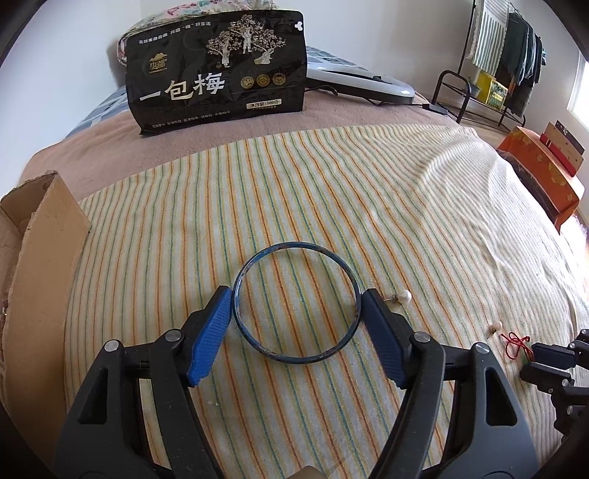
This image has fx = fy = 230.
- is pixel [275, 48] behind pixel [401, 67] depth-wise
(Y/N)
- N
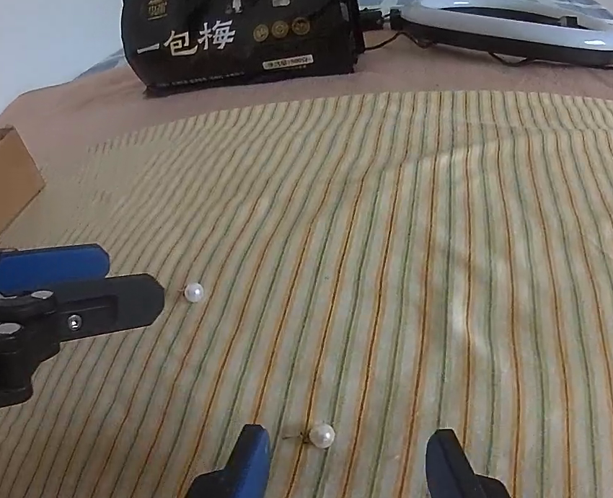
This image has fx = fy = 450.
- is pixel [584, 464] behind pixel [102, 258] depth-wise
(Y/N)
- N
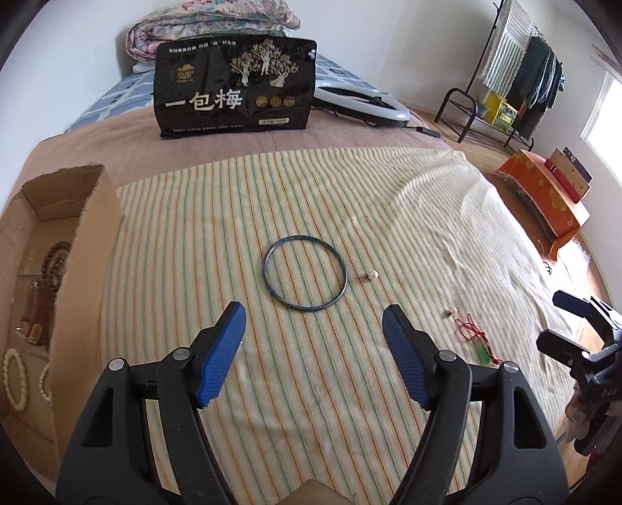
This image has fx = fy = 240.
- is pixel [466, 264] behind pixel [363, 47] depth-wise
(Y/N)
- N
